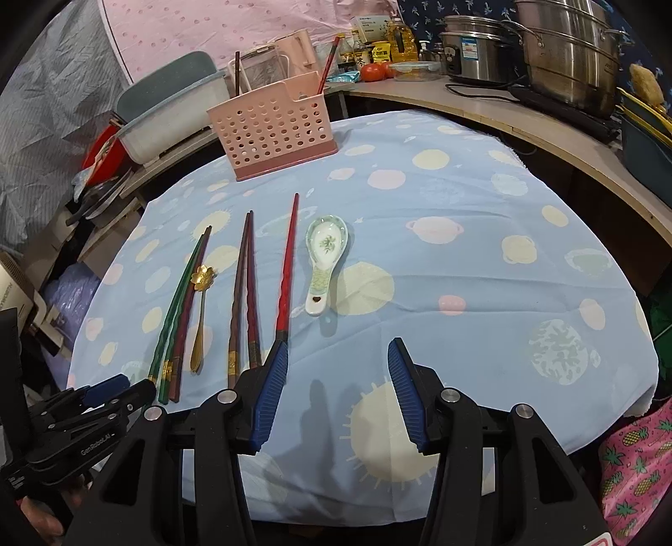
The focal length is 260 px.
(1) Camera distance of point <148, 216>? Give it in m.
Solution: 0.450 m.
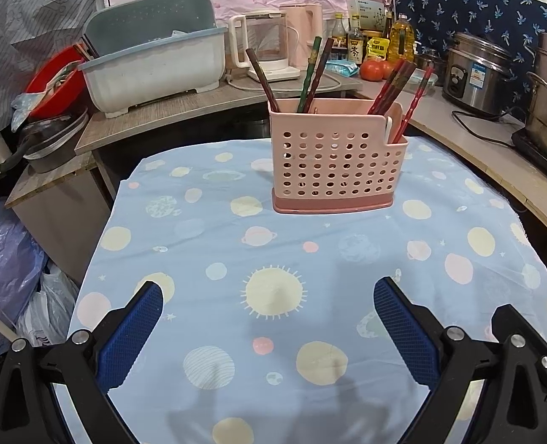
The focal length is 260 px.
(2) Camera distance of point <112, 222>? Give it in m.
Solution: 0.357 m.
